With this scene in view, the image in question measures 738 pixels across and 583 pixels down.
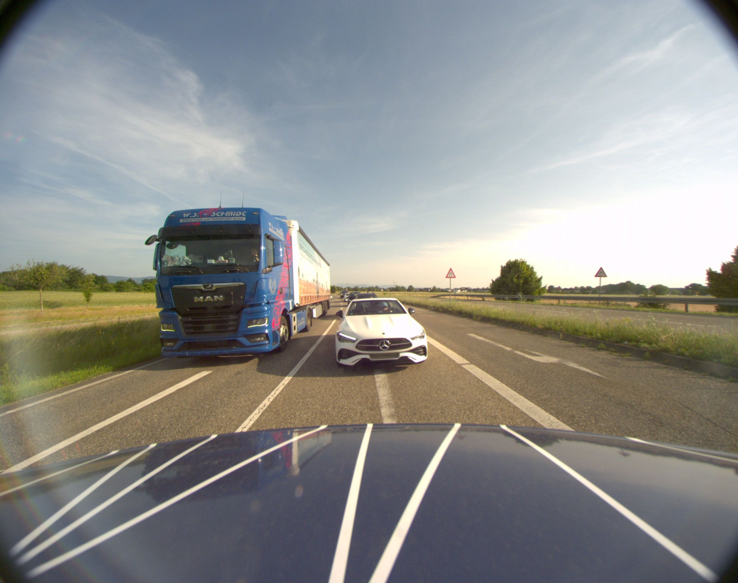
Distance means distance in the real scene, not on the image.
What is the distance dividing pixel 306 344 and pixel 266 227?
4.00 meters

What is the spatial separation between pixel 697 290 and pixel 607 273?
24.5 feet

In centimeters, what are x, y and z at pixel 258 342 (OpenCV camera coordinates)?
(-248, 106, 571)

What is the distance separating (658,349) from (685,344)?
391 mm

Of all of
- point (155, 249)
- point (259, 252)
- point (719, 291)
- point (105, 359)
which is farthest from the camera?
point (719, 291)

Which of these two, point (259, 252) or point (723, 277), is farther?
point (723, 277)

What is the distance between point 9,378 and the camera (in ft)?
18.7

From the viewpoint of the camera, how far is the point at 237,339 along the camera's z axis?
18.3 feet

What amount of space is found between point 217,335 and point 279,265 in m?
2.01

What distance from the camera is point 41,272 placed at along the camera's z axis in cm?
2000

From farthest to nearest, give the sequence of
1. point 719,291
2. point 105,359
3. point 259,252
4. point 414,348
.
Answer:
point 719,291, point 105,359, point 259,252, point 414,348

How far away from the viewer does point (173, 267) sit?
5.62 metres

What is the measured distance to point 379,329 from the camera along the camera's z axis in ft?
17.4

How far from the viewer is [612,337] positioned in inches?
270

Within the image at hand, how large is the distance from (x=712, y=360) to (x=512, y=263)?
102 feet

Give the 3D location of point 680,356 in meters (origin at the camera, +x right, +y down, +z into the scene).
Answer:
(5.99, 1.20, 5.01)

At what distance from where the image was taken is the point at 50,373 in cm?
615

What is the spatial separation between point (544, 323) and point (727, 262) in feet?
72.0

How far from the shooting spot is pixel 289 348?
8322mm

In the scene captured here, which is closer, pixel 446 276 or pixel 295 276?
pixel 295 276

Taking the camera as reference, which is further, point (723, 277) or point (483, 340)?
point (723, 277)

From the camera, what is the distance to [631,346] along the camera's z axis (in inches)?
234

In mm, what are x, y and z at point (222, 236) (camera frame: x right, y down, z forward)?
(-3261, -1284, 5720)
